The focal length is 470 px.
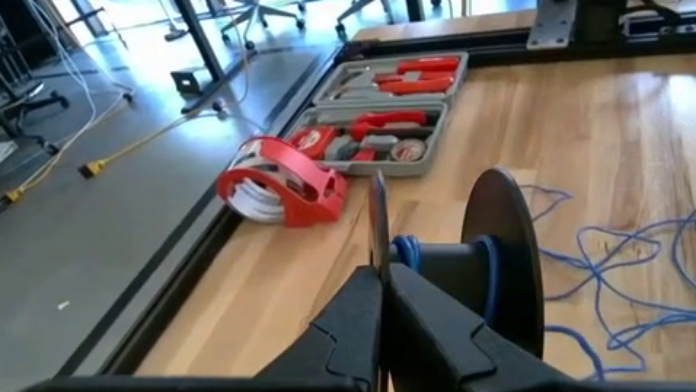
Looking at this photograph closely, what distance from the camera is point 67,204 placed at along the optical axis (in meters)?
2.62

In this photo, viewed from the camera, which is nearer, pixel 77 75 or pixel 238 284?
pixel 238 284

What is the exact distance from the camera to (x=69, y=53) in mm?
4904

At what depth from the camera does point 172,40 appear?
4469mm

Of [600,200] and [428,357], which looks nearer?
[428,357]

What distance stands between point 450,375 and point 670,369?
1.123 ft

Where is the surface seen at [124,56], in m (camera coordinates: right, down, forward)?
(-2.142, -1.338, 4.460)

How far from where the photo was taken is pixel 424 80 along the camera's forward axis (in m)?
0.67

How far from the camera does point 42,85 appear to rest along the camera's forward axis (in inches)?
169.71

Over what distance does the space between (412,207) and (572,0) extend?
450 mm

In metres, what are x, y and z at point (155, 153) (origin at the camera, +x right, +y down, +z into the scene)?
(-1.164, -0.254, 2.806)

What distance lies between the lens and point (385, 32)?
0.88 metres

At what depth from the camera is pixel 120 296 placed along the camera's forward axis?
6.135 feet

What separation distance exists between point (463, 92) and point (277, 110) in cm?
228.9

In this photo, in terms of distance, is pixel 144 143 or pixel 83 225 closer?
pixel 83 225

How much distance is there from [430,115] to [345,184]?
0.504 ft

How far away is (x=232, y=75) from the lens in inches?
135.21

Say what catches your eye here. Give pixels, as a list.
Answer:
- blue core [409,252]
